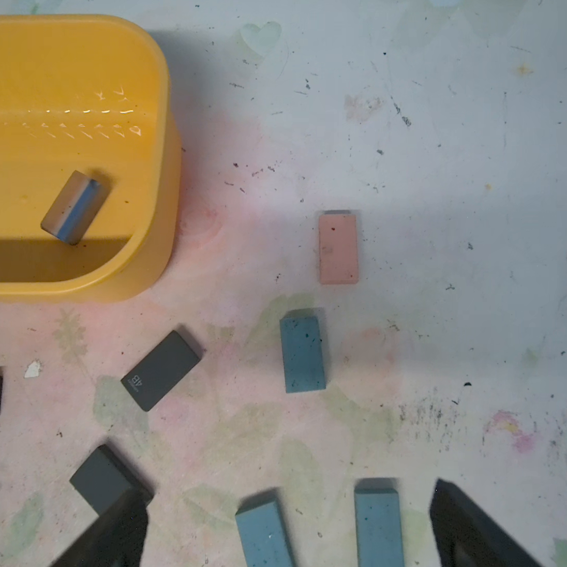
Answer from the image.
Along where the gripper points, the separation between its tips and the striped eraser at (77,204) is 17.3 centimeters.
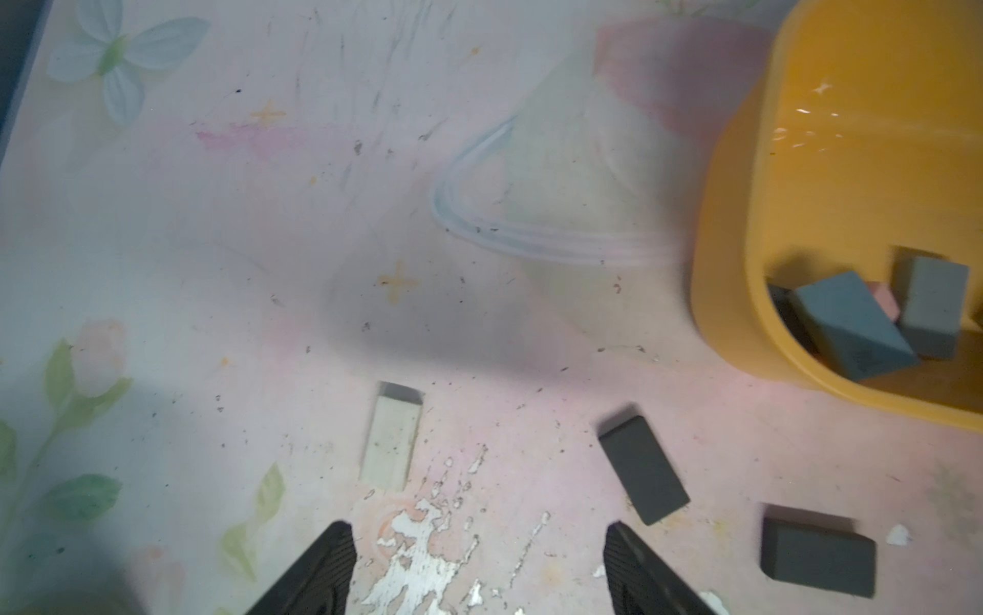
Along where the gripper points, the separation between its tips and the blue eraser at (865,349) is 6.6 centimeters.
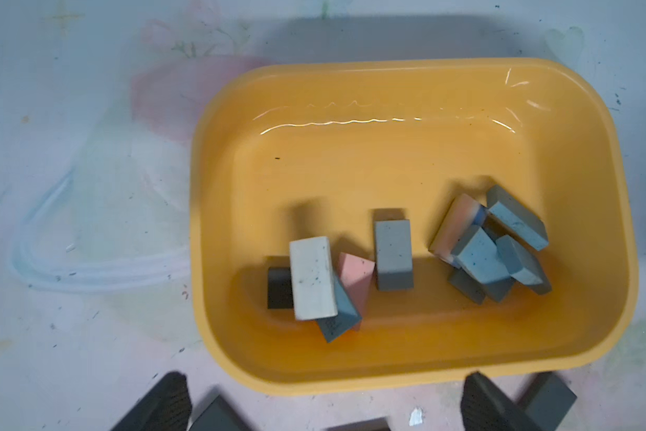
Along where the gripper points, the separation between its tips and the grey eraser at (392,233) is 13.2 centimeters.
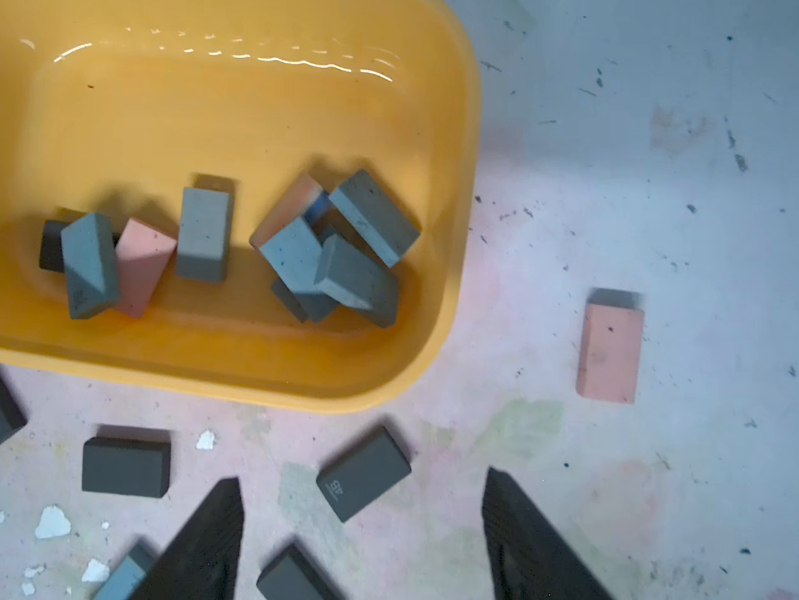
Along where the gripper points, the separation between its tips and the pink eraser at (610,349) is 10.9 centimeters.
